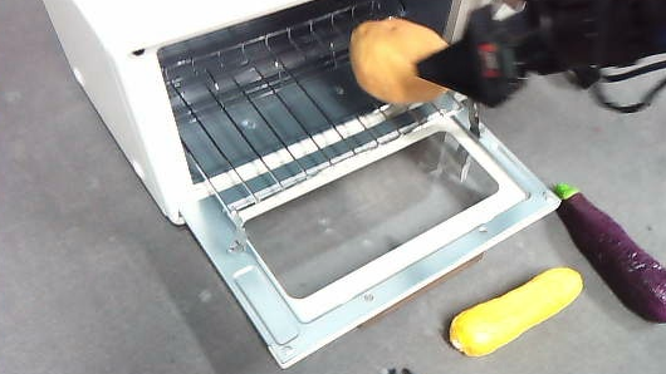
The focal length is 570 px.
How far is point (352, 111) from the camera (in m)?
0.577
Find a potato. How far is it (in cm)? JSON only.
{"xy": [388, 47], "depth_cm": 45.1}
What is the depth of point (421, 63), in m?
0.434
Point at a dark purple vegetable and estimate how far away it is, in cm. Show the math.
Position in the image: (636, 277)
Endpoints: (597, 271), (630, 238)
Size in the image = √((630 - 597)² + (271 - 238)²) = 47 px
Real size ≈ 4.0 cm
Distance from the camera = focal length × real size / size in the image = 570 × 4.0 / 47 = 48.5 cm
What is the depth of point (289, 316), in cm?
42.5
